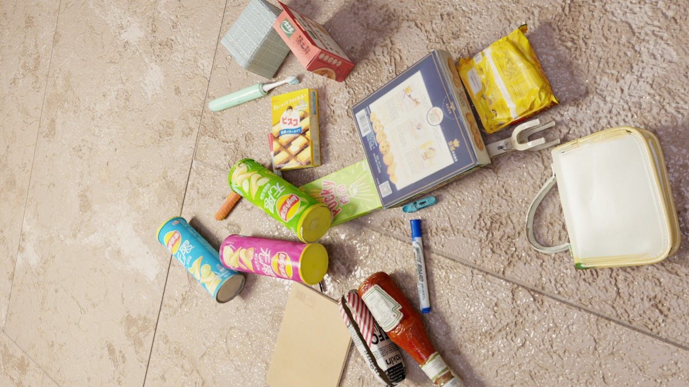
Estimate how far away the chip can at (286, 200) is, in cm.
86.6
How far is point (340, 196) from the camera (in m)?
0.833
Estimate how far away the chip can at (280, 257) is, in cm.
88.8
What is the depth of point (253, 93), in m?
0.952
